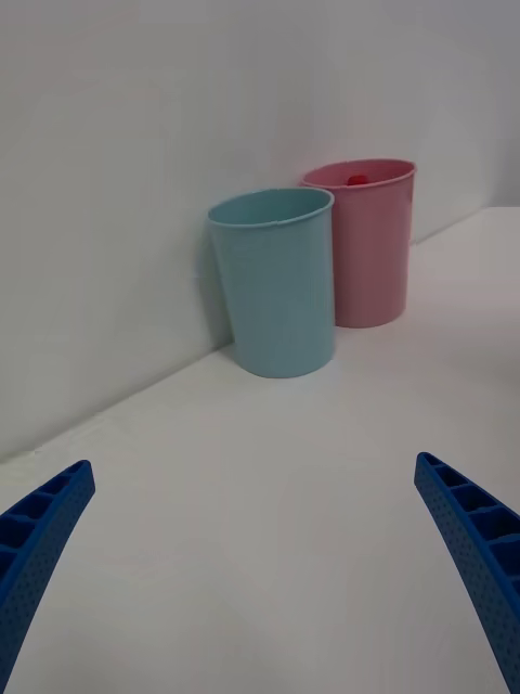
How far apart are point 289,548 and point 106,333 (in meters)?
0.353

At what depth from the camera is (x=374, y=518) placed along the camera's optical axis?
39.8cm

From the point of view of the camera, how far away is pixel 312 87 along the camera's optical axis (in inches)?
23.99

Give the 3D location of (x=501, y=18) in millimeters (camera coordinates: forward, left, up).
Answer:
(803, -460, 626)

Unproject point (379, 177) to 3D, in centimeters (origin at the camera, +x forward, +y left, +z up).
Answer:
(67.2, -19.2, 27.2)

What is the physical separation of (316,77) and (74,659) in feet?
2.391

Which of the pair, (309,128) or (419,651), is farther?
(309,128)

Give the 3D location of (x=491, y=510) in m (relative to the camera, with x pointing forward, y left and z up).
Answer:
(0.110, -0.061, -0.042)

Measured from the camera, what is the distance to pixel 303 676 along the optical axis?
0.300m

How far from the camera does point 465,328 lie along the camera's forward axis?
638mm

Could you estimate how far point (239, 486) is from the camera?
1.490ft

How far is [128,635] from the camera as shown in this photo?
1.120 feet

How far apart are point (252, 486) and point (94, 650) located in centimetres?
19.4

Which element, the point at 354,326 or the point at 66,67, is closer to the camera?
the point at 66,67

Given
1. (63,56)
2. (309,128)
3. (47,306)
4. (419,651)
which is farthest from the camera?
(309,128)

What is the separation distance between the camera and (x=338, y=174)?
67.9 cm

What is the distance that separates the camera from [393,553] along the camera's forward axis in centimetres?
36.7

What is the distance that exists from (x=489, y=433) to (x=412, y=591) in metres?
0.205

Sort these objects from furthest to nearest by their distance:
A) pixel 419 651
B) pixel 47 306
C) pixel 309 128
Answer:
pixel 309 128 → pixel 47 306 → pixel 419 651

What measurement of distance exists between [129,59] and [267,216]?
247mm

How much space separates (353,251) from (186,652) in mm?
505

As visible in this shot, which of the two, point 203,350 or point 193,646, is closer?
point 193,646

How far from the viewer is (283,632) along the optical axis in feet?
1.070
